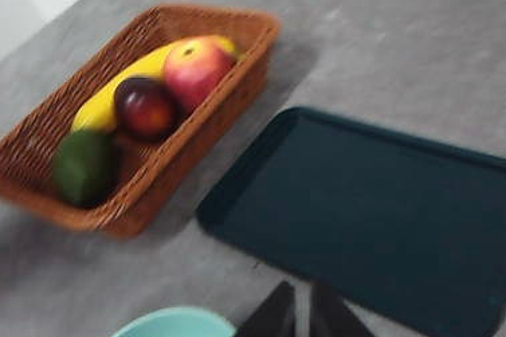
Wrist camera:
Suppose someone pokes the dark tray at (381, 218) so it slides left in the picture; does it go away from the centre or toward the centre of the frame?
toward the centre
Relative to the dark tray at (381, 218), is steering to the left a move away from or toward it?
away from
